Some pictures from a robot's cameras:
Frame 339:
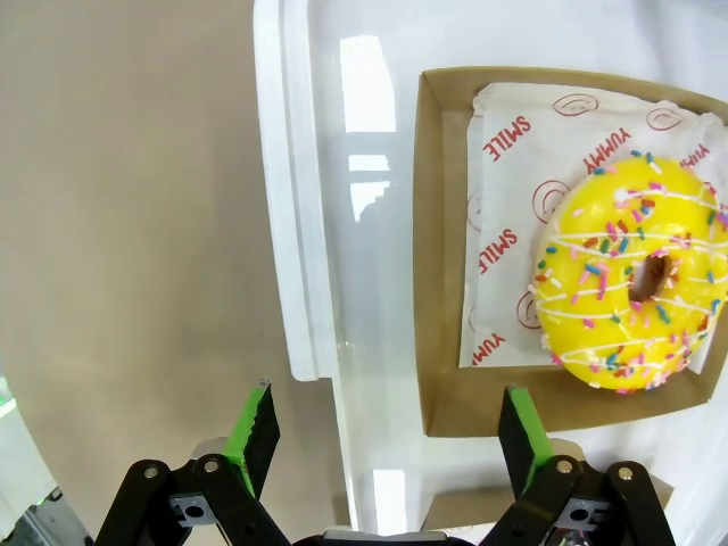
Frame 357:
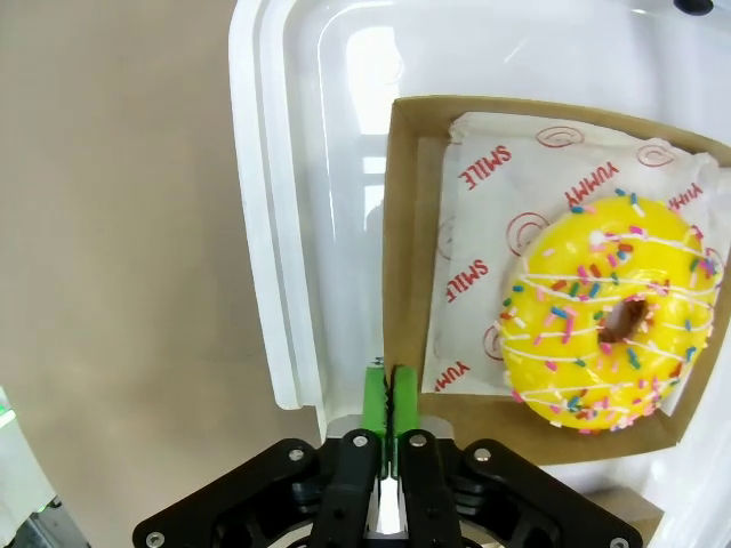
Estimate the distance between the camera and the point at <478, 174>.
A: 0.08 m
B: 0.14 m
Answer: B
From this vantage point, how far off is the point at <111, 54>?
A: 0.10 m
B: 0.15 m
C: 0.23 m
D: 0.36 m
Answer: B
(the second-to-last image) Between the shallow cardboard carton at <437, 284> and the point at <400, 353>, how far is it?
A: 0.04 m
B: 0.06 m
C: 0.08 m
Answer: A
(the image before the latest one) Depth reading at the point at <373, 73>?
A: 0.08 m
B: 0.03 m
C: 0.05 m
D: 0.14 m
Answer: D
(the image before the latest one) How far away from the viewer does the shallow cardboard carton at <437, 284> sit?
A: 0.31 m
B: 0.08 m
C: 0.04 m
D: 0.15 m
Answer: D
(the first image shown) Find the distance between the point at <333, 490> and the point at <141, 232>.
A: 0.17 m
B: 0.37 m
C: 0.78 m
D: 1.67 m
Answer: A
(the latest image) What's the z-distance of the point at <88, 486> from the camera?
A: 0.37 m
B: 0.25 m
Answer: B
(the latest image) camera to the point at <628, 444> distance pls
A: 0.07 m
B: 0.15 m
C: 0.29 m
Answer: B
